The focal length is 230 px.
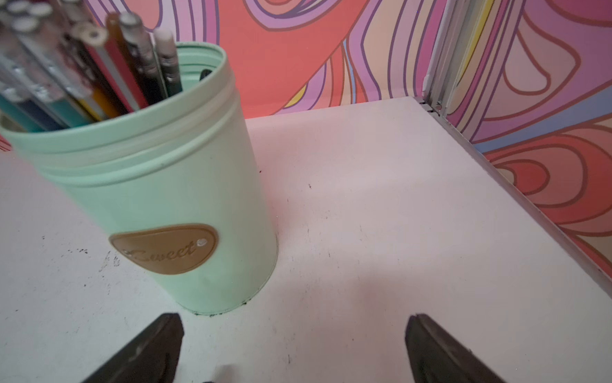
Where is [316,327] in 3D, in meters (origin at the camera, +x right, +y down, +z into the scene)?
(0.008, 0.097, 0.176)

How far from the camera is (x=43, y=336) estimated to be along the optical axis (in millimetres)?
182

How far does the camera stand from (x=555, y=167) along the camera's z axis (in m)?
0.262

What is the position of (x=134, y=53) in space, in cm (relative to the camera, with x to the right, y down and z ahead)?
(-6.2, -4.6, 8.2)

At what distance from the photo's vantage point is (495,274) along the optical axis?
0.642 feet

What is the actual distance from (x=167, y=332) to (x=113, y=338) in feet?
0.502

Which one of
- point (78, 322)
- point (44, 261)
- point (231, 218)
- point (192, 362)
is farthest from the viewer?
point (44, 261)

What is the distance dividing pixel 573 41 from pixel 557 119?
0.221ft

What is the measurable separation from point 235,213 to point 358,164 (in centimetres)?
20.3

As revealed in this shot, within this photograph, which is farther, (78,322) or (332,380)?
(78,322)

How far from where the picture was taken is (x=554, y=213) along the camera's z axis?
0.266 m

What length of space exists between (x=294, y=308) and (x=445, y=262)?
0.136 metres

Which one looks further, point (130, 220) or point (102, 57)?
point (130, 220)

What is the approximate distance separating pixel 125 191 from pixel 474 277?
0.808 feet

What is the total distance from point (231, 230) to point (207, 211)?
0.080 ft

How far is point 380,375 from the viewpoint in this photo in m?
0.153

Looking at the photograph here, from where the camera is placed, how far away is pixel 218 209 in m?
0.126

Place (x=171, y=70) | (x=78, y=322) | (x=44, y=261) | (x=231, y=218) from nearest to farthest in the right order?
(x=171, y=70), (x=231, y=218), (x=78, y=322), (x=44, y=261)

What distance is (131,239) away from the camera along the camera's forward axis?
117mm

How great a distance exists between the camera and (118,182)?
0.094m

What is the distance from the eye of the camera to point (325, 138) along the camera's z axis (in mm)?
354

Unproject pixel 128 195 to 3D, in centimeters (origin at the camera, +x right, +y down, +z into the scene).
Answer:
(-7.8, 0.2, 9.9)

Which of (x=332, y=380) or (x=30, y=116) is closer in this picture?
(x=30, y=116)
